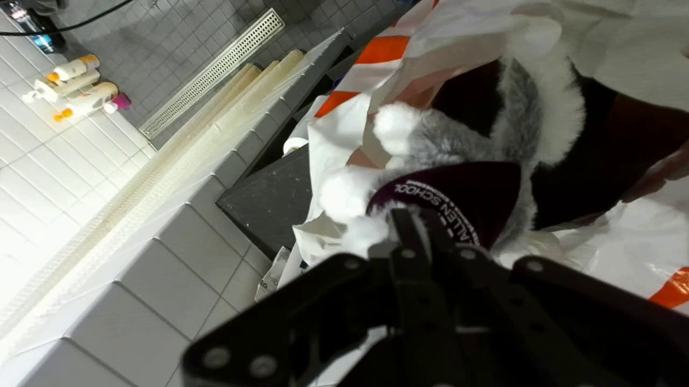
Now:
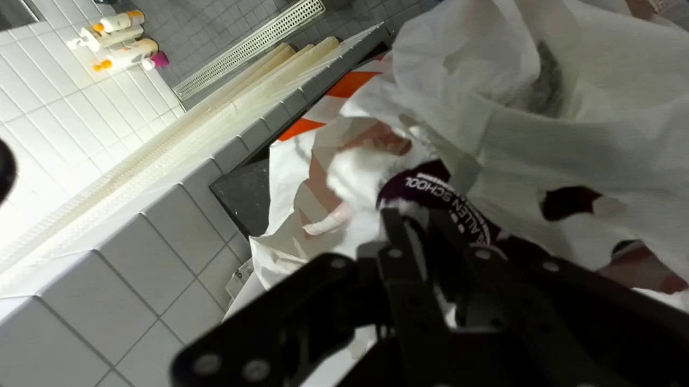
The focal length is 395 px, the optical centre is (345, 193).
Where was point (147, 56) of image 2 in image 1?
[108, 99]
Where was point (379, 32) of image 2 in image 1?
[342, 37]
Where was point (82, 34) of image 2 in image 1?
[36, 86]
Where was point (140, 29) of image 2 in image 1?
[96, 73]
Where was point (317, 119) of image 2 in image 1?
[353, 86]
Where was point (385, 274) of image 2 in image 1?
on the gripper
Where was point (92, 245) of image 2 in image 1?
[111, 278]
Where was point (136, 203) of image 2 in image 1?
[143, 232]
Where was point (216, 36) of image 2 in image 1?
[177, 67]
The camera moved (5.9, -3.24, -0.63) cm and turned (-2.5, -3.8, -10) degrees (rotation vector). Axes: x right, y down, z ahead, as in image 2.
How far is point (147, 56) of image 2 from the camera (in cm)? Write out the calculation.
Same point in image 1: (108, 99)
Lens distortion: small
Corrected for the turn = (108, 99) rotated by (2.5, 3.8, 10) degrees = (160, 47)
Disparity in x = 160 - 147 = 13 px
Pixels from centre = 160 - 345 = -185 px
Depth = (focal length * move right - pixels from centre * move ahead) / disparity = (395 * 5.9 - (-185) * (-0.63)) / 13 = (2330.5 - 116.55) / 13 = 2213.95 / 13 = 170.3 cm
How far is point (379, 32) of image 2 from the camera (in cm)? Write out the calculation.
Same point in image 1: (342, 37)
Lens distortion: small
Corrected for the turn = (342, 37) rotated by (2.5, 3.8, 10) degrees = (398, 20)
Disparity in x = 398 - 379 = 19 px
Pixels from centre = 398 - 345 = 53 px
Depth = (focal length * move right - pixels from centre * move ahead) / disparity = (395 * 5.9 - 53 * (-0.63)) / 19 = (2330.5 - (-33.39)) / 19 = 2363.89 / 19 = 124.4 cm
